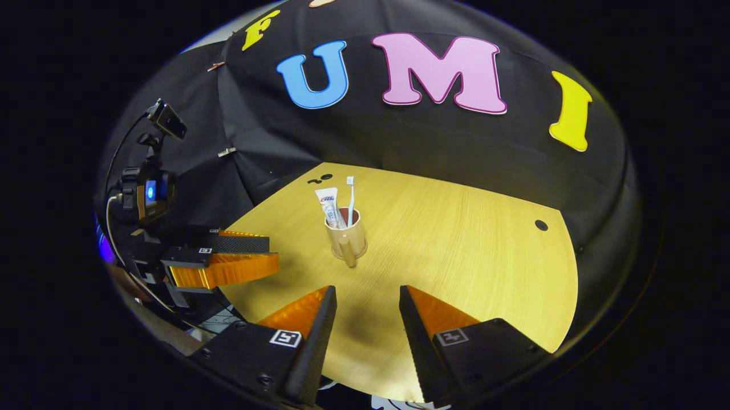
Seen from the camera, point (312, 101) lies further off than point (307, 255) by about 4 inches.
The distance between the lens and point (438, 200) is 21 inches.
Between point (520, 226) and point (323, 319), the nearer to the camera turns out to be point (323, 319).
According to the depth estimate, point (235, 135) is 28 inches from the camera.
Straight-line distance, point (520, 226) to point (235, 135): 51 inches.
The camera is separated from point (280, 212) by 24 inches.
